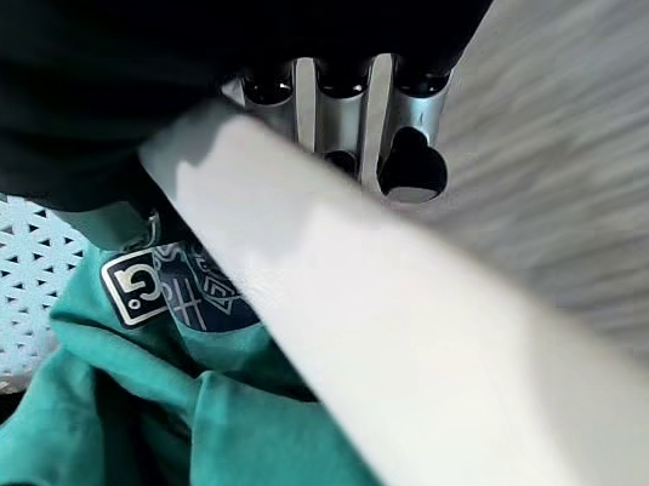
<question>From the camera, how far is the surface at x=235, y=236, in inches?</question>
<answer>2.7 inches</answer>
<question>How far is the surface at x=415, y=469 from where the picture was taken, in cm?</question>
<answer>5.0 centimetres</answer>
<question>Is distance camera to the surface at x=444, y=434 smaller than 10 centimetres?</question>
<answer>Yes</answer>
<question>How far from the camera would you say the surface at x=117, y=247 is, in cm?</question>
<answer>9.7 centimetres</answer>
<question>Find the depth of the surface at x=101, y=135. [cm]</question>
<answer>6.9 centimetres</answer>
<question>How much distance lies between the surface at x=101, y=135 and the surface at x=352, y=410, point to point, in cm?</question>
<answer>6.4 centimetres</answer>
